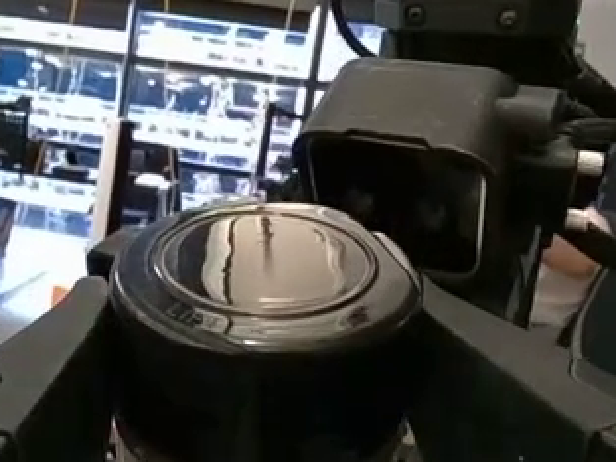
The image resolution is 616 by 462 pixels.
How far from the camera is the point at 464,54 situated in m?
0.21

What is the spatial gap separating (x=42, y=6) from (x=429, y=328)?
5382mm

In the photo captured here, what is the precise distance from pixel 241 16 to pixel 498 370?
5.09m

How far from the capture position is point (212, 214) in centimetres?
10.6

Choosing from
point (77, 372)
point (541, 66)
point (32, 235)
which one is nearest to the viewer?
point (77, 372)

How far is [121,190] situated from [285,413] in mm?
3421

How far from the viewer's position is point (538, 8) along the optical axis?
193 mm

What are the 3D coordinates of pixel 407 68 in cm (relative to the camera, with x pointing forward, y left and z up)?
(17.4, -2.5, 4.3)

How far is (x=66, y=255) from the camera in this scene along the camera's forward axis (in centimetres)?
467.1

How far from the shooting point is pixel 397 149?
0.517 feet

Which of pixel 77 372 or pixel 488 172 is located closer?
pixel 77 372

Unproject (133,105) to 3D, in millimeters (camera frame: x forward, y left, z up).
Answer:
(4796, 1365, 978)

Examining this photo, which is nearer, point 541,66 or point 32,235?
point 541,66

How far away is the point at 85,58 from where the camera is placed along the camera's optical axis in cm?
476.1

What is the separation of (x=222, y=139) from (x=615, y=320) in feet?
9.49

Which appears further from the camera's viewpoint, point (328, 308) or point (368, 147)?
point (368, 147)

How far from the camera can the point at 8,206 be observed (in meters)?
4.57

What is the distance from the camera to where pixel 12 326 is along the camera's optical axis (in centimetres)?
338.4

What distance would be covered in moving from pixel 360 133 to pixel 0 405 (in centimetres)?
11.6

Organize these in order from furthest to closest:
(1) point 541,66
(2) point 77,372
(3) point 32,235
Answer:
(3) point 32,235 > (1) point 541,66 > (2) point 77,372

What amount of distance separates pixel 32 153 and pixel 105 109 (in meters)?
0.90

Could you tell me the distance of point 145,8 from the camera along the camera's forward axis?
15.659ft

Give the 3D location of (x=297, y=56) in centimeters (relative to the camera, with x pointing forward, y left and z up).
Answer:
(492.7, 9.9, 134.9)
